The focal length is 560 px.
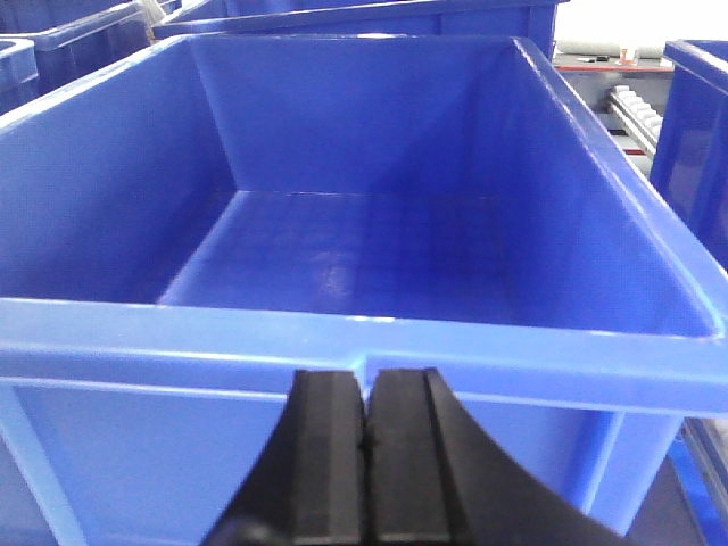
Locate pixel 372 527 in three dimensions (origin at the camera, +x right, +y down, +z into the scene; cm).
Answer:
(0.1, 3.4, 7.1)

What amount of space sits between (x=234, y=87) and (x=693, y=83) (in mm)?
441

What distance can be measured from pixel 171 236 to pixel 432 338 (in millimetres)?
425

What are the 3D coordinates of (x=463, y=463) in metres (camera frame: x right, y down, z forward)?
(0.014, 0.029, 0.079)

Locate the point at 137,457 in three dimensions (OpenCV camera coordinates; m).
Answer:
(-0.083, 0.075, 0.208)

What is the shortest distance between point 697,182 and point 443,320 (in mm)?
264

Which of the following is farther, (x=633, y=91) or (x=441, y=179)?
(x=633, y=91)

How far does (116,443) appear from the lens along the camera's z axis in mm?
203

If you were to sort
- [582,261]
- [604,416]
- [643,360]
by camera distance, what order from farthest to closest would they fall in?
[582,261], [604,416], [643,360]

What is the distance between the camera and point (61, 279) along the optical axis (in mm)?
381

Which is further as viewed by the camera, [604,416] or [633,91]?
[633,91]

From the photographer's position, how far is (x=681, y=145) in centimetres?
53.5

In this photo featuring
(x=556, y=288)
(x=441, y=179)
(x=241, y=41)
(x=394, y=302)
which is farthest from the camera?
(x=441, y=179)

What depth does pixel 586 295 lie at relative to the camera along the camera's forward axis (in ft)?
0.950

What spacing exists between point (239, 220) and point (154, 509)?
15.32 inches

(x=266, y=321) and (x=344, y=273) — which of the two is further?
(x=344, y=273)

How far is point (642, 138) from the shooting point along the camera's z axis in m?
0.958

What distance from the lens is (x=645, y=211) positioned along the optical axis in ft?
0.784

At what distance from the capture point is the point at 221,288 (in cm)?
48.2

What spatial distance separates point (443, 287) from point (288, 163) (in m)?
0.252

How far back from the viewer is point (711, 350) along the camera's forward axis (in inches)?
6.42

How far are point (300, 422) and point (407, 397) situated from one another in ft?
0.066

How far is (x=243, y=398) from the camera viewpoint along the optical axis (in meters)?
0.169
